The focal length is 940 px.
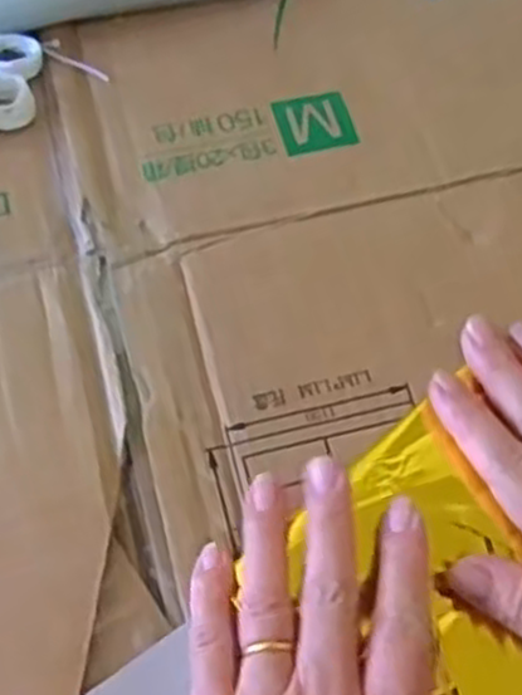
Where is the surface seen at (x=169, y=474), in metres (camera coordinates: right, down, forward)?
(-0.035, 0.048, 0.353)

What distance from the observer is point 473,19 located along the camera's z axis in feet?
1.50

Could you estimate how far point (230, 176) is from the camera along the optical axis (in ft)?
1.35

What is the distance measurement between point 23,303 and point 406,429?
163 millimetres

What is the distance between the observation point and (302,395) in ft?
1.20

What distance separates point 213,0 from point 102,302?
0.18 meters

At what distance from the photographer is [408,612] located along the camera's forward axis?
306 mm

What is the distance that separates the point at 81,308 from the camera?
0.38 metres

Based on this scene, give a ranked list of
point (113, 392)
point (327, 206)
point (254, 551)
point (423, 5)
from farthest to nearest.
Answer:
point (423, 5) > point (327, 206) > point (113, 392) > point (254, 551)

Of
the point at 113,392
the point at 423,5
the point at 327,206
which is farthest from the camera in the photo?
the point at 423,5

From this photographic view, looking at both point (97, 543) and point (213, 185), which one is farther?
point (213, 185)

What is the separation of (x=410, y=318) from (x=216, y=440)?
94 millimetres

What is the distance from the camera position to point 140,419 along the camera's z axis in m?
0.36

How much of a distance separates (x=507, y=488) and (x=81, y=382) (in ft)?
0.55

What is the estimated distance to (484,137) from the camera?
0.42m

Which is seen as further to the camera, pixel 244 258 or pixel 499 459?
pixel 244 258

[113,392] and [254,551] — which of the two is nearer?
[254,551]

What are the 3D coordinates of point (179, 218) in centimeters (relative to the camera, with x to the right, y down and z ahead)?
(-3.5, -5.5, 40.2)

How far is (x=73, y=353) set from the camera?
374mm

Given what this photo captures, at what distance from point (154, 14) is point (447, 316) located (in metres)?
0.21

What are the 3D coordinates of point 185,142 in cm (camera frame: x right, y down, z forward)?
(-3.4, -9.2, 42.4)

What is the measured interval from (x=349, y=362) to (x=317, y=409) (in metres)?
0.02

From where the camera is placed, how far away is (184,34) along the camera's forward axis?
1.507ft
